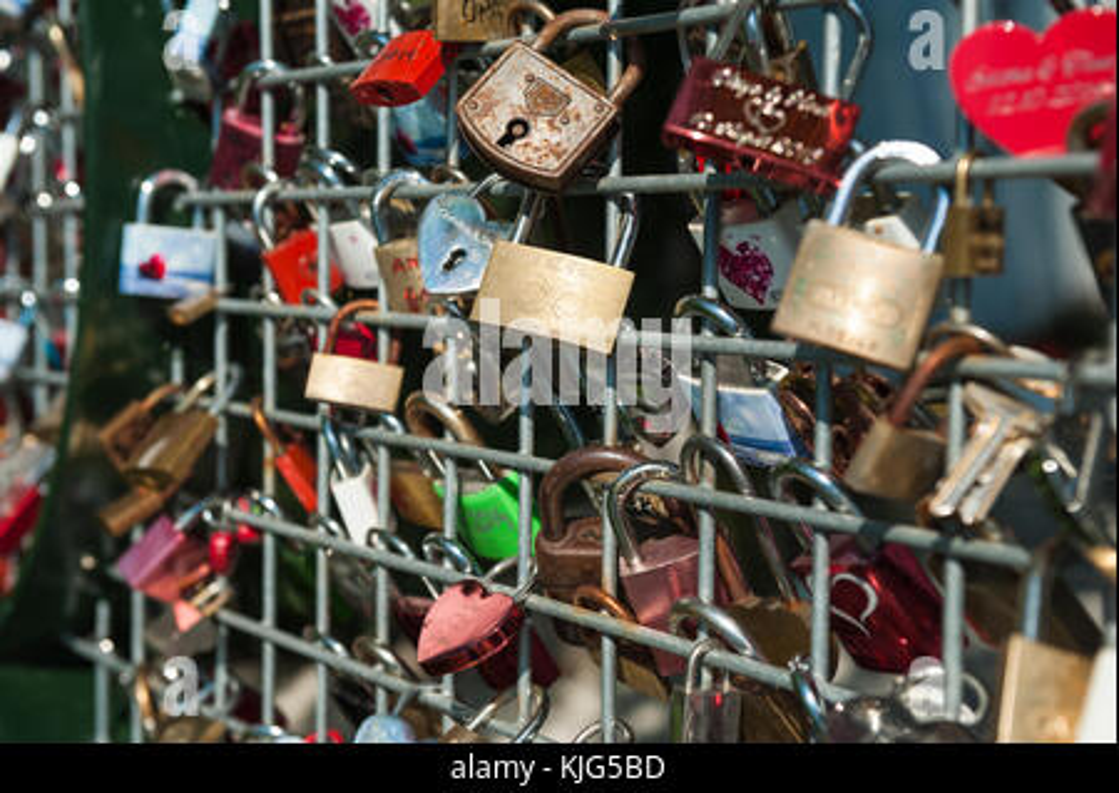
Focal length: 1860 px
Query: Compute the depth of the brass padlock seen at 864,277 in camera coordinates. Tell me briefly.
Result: Looks like 51.7 cm.
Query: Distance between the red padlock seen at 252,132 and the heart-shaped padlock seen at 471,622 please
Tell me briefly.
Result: About 26.8 cm apart.
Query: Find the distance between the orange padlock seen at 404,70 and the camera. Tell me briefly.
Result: Close to 64.4 cm.
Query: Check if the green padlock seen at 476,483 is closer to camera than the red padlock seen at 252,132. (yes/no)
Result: Yes
